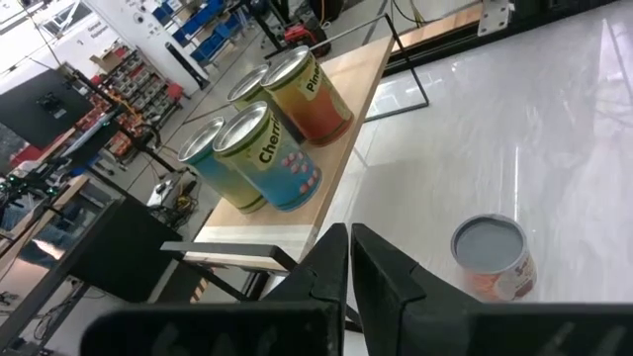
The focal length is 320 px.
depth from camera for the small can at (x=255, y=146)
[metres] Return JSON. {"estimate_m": 0.288}
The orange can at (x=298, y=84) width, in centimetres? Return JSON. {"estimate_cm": 5.9}
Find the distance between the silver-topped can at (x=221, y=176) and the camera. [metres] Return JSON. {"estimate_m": 0.349}
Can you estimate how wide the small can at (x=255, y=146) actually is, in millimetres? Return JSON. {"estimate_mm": 58}
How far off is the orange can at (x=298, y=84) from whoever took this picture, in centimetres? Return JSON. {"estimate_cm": 33.6}
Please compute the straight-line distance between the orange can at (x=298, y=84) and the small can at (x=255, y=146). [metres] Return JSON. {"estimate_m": 0.092}
